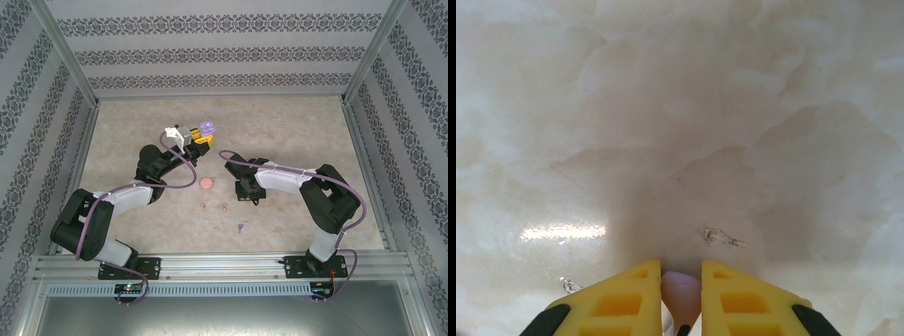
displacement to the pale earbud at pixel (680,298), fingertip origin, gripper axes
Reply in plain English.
0.1 cm left, 0.3 cm down and 0.6 cm back in the gripper frame.
